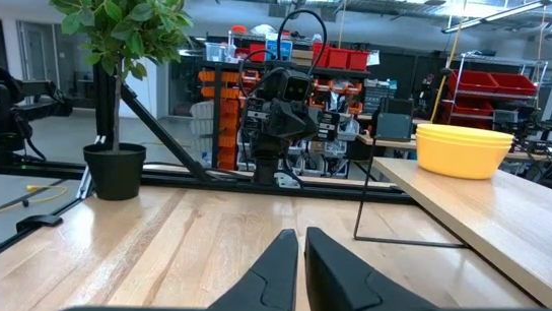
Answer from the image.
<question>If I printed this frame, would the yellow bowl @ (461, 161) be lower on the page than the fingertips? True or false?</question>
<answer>false</answer>
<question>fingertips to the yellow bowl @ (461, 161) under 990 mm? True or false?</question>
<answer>true</answer>
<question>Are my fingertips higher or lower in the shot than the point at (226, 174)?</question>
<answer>lower</answer>
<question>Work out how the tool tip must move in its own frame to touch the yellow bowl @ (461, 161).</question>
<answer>246 mm to the right; 64 mm down; 312 mm forward</answer>
